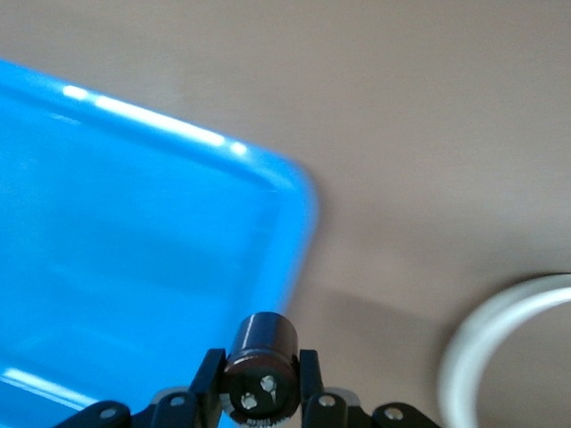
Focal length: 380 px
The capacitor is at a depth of 5.4 inches.
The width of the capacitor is 1.1 inches.
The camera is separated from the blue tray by 11.0 inches.
